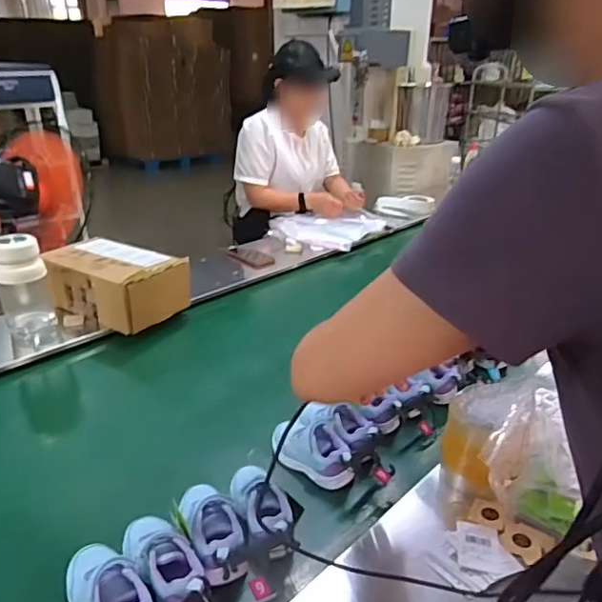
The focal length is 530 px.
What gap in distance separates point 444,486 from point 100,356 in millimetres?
731

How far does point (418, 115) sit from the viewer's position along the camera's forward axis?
2371 millimetres

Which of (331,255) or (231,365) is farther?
(331,255)

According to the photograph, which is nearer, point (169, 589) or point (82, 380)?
point (169, 589)

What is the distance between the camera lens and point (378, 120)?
2.425 metres

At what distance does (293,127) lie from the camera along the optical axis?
1.959 metres

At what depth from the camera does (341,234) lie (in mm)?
1651

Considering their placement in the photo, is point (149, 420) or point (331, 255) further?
point (331, 255)

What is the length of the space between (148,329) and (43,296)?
0.812 feet

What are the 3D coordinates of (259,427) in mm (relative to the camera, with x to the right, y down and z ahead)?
(-70, 217, 891)

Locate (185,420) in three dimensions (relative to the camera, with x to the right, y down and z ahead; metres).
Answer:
(-0.204, 0.212, 0.921)

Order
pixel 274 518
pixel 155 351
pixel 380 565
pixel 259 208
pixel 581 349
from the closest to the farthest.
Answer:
pixel 581 349 < pixel 274 518 < pixel 380 565 < pixel 155 351 < pixel 259 208

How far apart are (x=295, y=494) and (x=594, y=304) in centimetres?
58.4

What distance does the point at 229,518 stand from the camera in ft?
2.117

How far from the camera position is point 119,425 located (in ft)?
2.994

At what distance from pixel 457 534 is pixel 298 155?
1504mm

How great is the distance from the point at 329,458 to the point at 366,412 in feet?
0.454

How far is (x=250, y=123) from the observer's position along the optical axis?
1.853m

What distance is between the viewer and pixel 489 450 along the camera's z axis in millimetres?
634

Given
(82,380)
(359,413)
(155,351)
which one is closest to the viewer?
(359,413)

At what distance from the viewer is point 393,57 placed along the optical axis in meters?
2.217

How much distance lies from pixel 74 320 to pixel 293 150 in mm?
1018

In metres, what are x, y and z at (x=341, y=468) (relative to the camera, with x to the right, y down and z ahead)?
(0.058, 0.240, 0.741)
